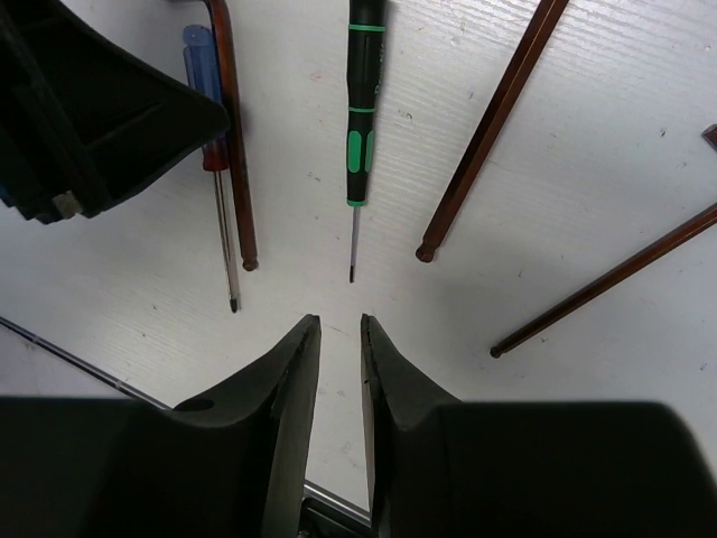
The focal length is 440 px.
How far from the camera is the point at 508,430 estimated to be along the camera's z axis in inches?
1.28

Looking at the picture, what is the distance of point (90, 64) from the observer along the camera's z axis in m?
0.16

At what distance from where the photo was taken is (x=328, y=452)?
33.8 centimetres

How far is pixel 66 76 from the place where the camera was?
155 millimetres

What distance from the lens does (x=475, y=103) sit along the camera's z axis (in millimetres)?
202

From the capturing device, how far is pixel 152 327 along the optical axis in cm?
34.6

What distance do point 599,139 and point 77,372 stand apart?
451mm

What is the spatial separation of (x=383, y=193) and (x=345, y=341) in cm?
10.3

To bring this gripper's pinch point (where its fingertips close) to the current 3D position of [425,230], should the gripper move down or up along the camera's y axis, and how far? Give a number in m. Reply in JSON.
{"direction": "up", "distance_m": 0.041}

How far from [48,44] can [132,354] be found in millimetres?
279

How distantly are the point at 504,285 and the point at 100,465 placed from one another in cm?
22.6

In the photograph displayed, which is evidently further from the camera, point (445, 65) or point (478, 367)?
point (478, 367)

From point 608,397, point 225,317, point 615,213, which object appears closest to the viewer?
point 615,213

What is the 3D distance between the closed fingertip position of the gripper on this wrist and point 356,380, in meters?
0.16

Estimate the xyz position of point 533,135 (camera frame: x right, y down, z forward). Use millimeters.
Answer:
(80, -64, 199)

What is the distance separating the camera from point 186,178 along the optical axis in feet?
0.90

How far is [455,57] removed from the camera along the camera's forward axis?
197 mm

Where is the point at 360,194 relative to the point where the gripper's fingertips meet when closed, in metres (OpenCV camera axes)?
(0.007, -0.059, 0.082)

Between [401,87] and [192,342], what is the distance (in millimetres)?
242

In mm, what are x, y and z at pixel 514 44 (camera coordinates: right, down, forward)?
(67, -100, 187)

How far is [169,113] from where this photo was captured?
190 mm

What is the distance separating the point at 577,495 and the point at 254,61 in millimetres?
245

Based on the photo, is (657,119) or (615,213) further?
(615,213)

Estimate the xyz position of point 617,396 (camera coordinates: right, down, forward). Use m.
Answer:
(0.143, 0.066, 0.239)

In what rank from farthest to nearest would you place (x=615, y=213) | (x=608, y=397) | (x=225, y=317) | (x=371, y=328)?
1. (x=225, y=317)
2. (x=608, y=397)
3. (x=615, y=213)
4. (x=371, y=328)

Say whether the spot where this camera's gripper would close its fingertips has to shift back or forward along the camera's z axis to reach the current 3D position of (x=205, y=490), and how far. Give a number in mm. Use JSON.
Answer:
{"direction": "back", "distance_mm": 103}

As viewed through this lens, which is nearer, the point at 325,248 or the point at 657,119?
the point at 657,119
